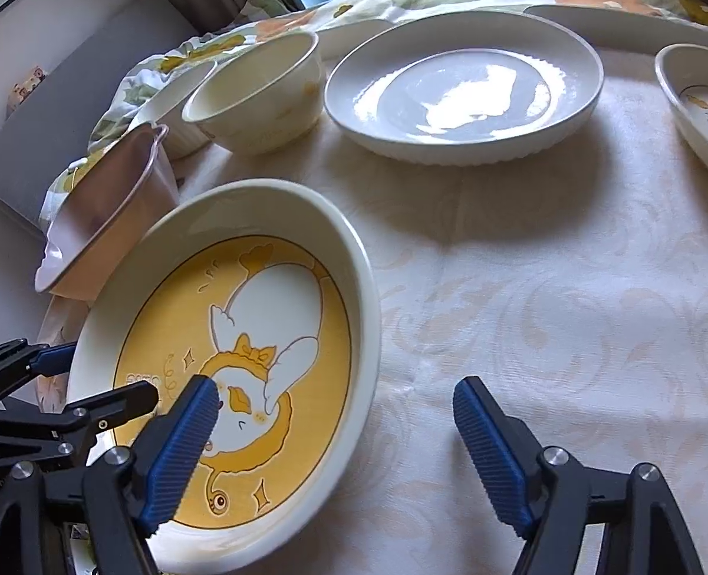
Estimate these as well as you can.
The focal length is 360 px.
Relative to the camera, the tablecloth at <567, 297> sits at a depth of 5 in.
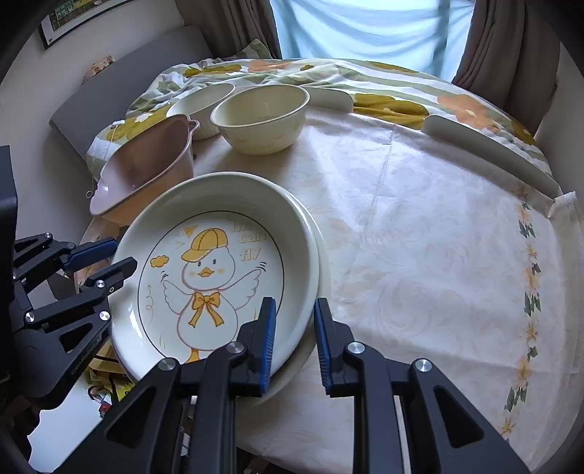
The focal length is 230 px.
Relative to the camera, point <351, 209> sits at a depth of 8 in.
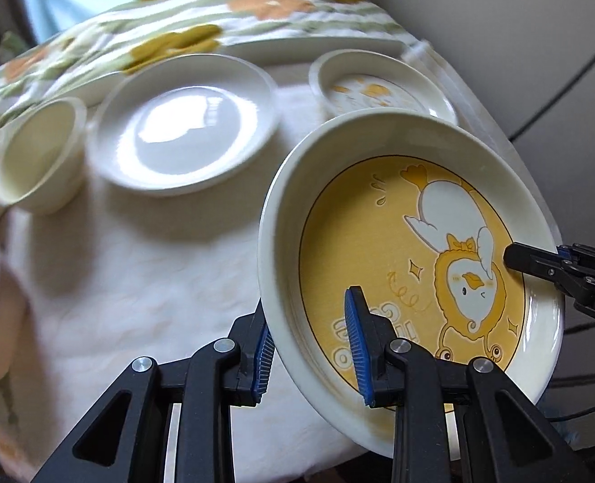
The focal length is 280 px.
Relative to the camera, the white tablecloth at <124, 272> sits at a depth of 7 in.
